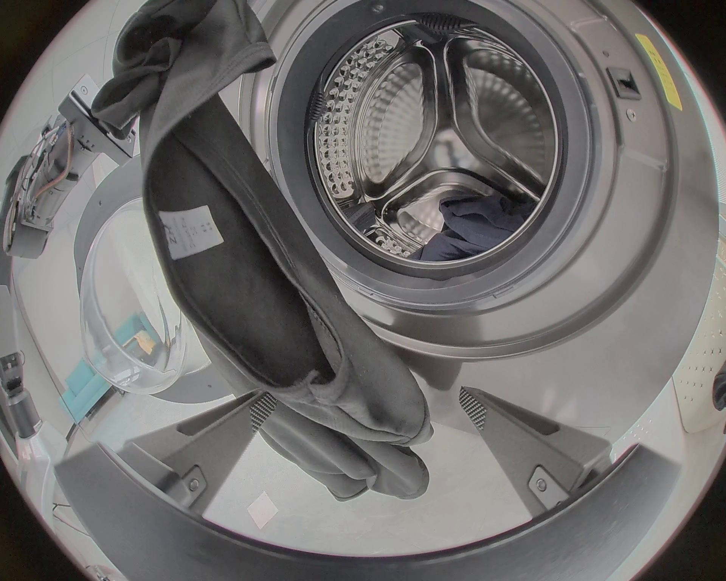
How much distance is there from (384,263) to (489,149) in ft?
0.969

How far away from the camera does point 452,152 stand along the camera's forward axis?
1.017 feet

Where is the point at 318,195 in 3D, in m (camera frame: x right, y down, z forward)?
(-0.066, -0.139, 0.267)

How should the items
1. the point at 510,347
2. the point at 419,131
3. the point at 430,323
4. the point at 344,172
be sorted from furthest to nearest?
the point at 344,172 → the point at 419,131 → the point at 430,323 → the point at 510,347

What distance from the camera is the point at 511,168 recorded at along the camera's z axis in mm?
270

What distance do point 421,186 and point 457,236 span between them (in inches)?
7.66

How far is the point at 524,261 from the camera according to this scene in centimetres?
12.2

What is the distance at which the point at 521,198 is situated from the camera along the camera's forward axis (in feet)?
0.941

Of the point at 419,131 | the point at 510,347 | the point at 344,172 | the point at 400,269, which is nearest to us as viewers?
the point at 510,347

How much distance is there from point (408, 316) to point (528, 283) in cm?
13.6

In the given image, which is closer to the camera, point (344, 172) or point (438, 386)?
point (438, 386)

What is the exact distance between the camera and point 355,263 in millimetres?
254

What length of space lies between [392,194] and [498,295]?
392 millimetres

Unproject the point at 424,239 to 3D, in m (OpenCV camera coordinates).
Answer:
(0.152, -0.126, 0.469)

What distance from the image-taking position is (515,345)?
160 mm

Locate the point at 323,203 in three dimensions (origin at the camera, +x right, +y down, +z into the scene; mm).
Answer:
(-58, -128, 273)

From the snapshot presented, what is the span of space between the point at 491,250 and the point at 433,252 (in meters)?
0.122

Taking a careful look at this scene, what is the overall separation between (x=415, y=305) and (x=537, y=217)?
0.155 m

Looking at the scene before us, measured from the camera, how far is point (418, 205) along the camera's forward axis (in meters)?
0.433

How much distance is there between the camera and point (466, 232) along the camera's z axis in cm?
25.7

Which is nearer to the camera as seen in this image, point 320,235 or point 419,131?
point 320,235

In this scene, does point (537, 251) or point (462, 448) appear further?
point (462, 448)

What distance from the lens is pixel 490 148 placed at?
26.8 cm
